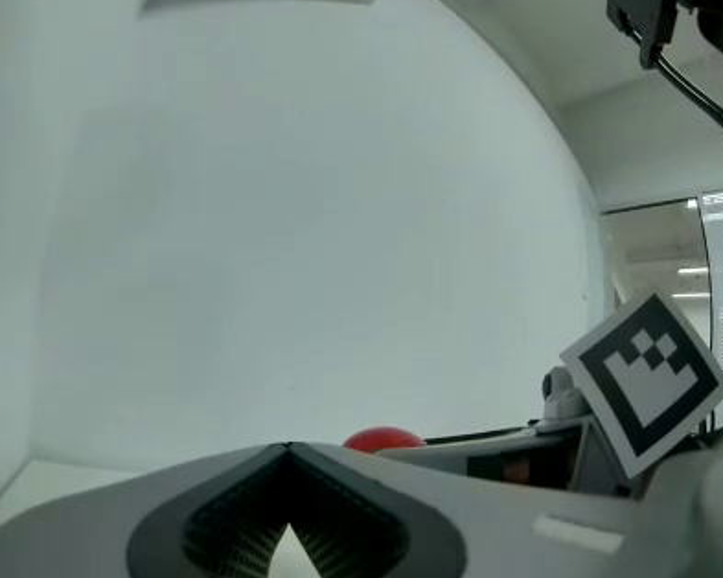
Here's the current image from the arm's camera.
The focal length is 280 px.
How far does the surface at (221, 89) lie from the point of view of this shot?
=> 400 millimetres
What's the depth to the surface at (142, 402)?
=> 296 millimetres
The surface at (536, 254) vs the surface at (348, 126): is the first one nearer the camera? True or false?
=> false
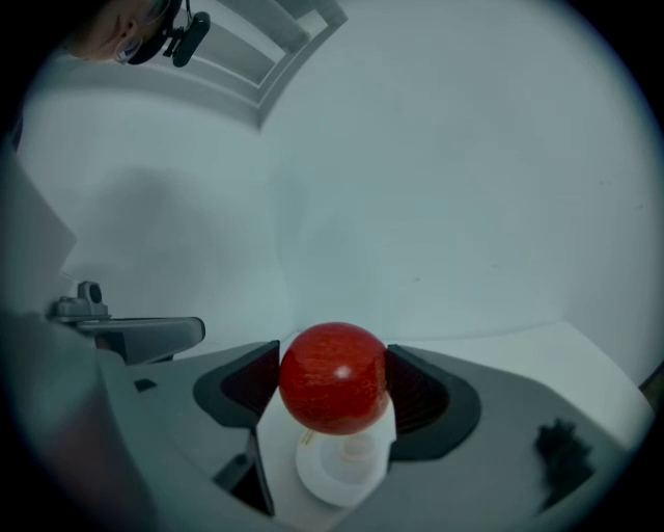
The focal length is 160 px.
How far does the surface at (197, 239) lie from the point of view of this shot?
=> 328 millimetres
What's the depth to the surface at (226, 338)?
=> 351 millimetres
The apple at (334, 377) vs the surface at (228, 271): is the first one nearer the camera? True or false?
=> true
